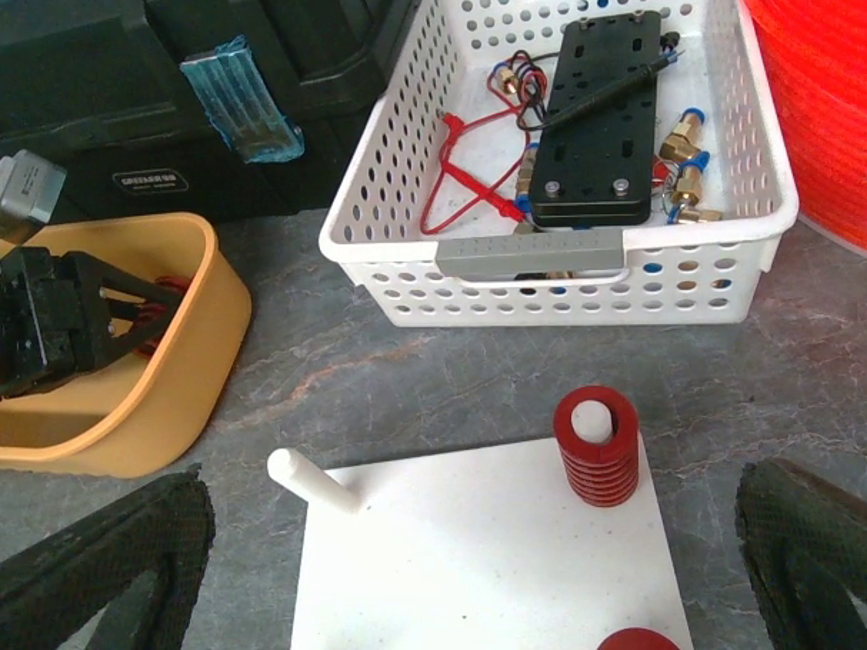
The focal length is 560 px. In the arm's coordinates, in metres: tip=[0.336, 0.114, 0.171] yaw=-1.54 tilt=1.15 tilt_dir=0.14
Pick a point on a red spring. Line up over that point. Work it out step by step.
Red spring: pixel (599, 450)
Where the gripper would land: (557, 627)
Offset right in the image ≈ 0.025 m
Offset up in the image ≈ 0.046 m
Image right, in the arm's axes = (cos(yaw), sin(yaw)) = (cos(-1.54), sin(-1.54)) = (0.031, -1.000)
Image up, in the arm's axes = (-sin(yaw), cos(yaw)) = (1.000, 0.031)
Move = offset right * image right + offset up * image up = 0.025 * (0.031, -1.000) + 0.046 * (1.000, 0.031) = (0.047, -0.024) m
Target = tip + move = (0.336, 0.114) + (0.047, -0.024) = (0.383, 0.090) m
Distance to move = sqrt(0.047^2 + (-0.024)^2) = 0.053 m
Lined up already (within 0.02 m)? 0.053 >= 0.02, so no
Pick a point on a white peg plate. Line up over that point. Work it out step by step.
White peg plate: pixel (486, 565)
Where the gripper would land: (557, 627)
Offset right in the image ≈ -0.026 m
Offset up in the image ≈ 0.024 m
Image right, in the arm's axes = (cos(yaw), sin(yaw)) = (cos(-1.54), sin(-1.54)) = (0.031, -1.000)
Image up, in the arm's axes = (-sin(yaw), cos(yaw)) = (1.000, 0.031)
Move = offset right * image right + offset up * image up = -0.026 * (0.031, -1.000) + 0.024 * (1.000, 0.031) = (0.023, 0.027) m
Target = tip + move = (0.336, 0.114) + (0.023, 0.027) = (0.359, 0.141) m
Distance to move = sqrt(0.023^2 + 0.027^2) = 0.035 m
Lined up already (within 0.02 m)? 0.035 >= 0.02, so no
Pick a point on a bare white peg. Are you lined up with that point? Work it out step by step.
Bare white peg: pixel (317, 482)
Where the gripper would land: (557, 627)
Offset right in the image ≈ -0.088 m
Offset up in the image ≈ 0.051 m
Image right, in the arm's axes = (cos(yaw), sin(yaw)) = (cos(-1.54), sin(-1.54)) = (0.031, -1.000)
Image up, in the arm's axes = (-sin(yaw), cos(yaw)) = (1.000, 0.031)
Move = offset right * image right + offset up * image up = -0.088 * (0.031, -1.000) + 0.051 * (1.000, 0.031) = (0.048, 0.090) m
Target = tip + move = (0.336, 0.114) + (0.048, 0.090) = (0.384, 0.204) m
Distance to move = sqrt(0.048^2 + 0.090^2) = 0.102 m
Lined up (within 0.02 m)? 0.102 >= 0.02, so no
